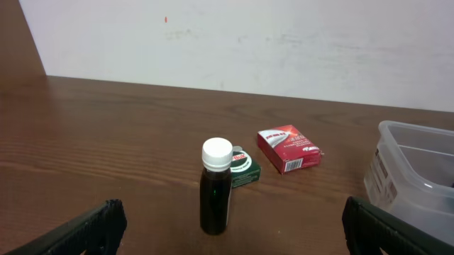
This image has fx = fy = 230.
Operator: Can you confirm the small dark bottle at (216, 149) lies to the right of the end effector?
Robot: No.
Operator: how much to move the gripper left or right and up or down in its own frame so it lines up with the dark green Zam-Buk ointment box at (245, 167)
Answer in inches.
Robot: right: 0.9 and down: 4.7
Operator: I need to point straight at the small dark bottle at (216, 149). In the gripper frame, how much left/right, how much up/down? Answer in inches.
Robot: left: 0.4 and down: 1.6
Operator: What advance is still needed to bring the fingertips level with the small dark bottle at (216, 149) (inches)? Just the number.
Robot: 4.4
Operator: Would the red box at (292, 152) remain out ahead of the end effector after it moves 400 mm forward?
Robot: No.
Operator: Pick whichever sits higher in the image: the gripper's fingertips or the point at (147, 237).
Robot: The gripper's fingertips.
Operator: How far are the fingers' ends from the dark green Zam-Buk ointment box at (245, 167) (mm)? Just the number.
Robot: 231
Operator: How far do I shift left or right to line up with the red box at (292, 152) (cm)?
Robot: right: 9.8
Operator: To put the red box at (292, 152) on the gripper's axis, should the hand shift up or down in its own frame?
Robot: down
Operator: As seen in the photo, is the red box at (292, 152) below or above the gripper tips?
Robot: Above.
